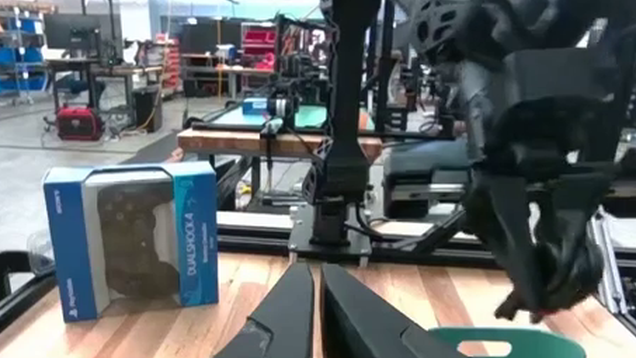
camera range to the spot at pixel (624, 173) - 29.1cm
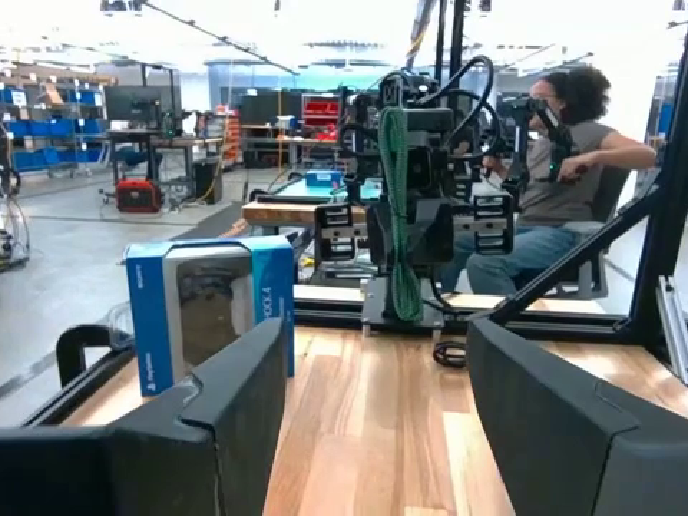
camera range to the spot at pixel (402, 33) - 458.1cm
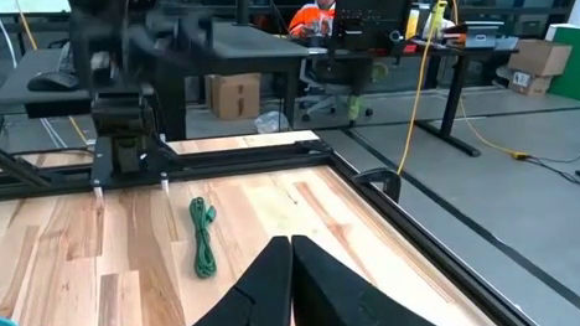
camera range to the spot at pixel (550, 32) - 459.5cm
